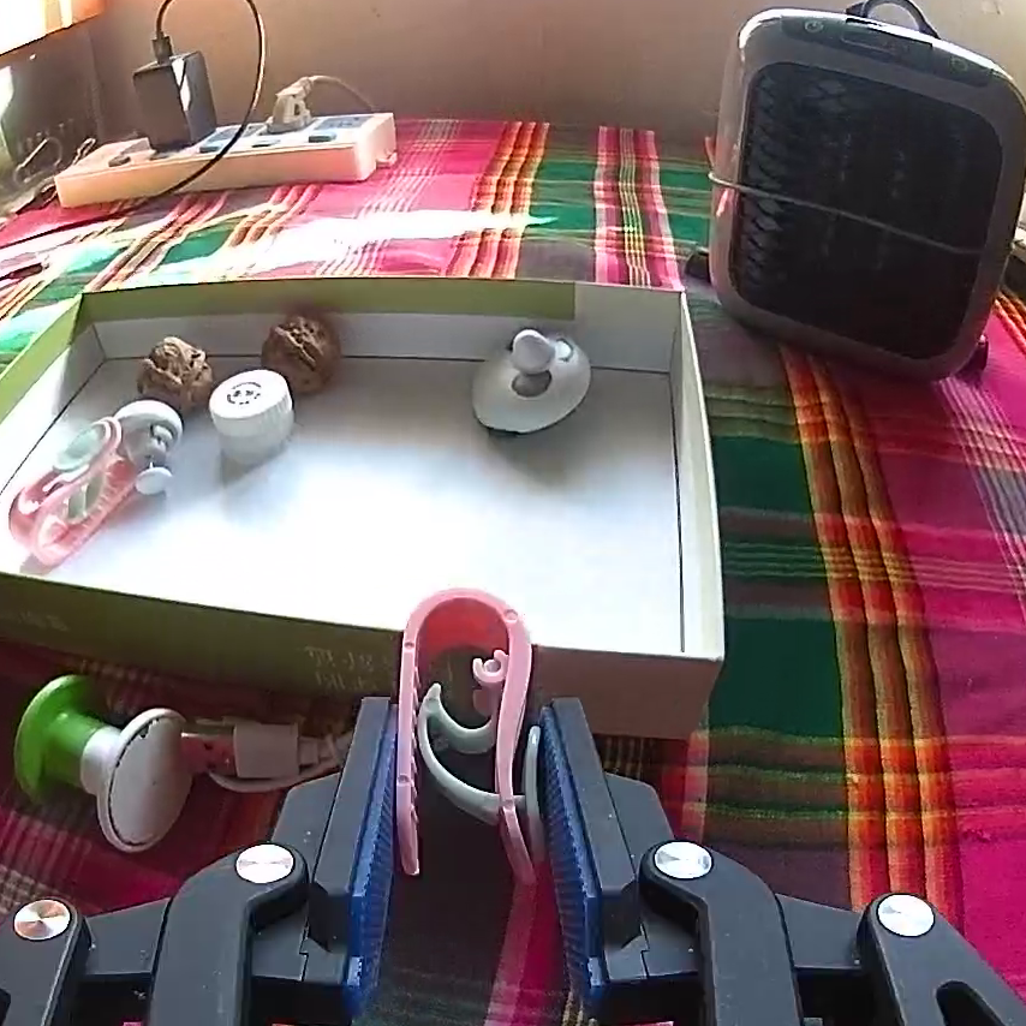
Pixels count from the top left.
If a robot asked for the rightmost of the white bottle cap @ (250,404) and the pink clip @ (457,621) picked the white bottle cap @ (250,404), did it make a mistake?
Yes
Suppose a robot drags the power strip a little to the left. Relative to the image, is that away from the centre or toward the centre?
Away from the centre
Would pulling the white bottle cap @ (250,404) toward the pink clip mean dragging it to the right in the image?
Yes
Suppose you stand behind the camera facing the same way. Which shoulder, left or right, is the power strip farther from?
Right
